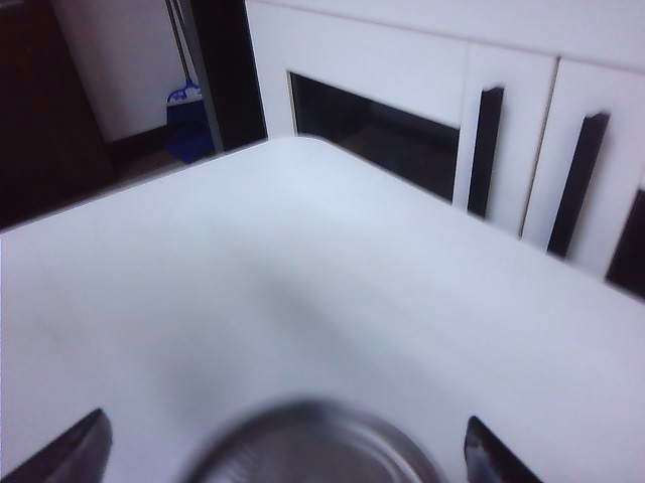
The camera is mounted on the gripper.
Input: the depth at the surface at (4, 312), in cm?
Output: Approximately 30.9 cm
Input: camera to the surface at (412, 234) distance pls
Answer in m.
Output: Approximately 0.347 m
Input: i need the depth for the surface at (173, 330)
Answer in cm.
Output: Approximately 28.5 cm
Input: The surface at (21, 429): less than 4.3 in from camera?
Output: Nope
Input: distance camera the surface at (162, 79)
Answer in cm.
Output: Approximately 218.3 cm
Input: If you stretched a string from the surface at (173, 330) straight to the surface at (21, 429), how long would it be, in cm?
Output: Approximately 9.0 cm
